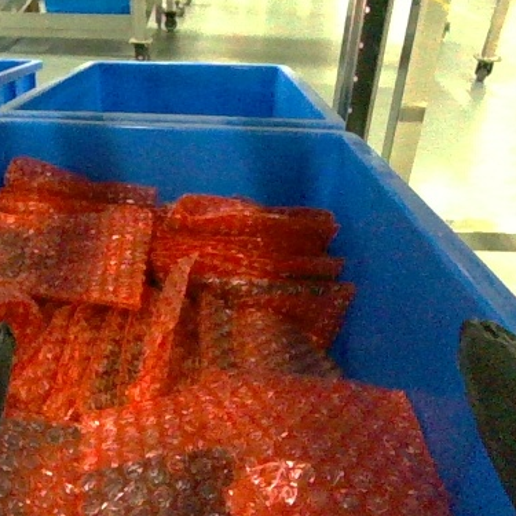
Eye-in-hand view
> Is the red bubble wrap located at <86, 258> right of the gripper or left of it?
left
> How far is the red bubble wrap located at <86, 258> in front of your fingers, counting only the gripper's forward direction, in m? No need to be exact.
~0.26 metres
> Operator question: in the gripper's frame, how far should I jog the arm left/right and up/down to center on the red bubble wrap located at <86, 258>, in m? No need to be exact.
left 0.08 metres, then down 0.15 metres
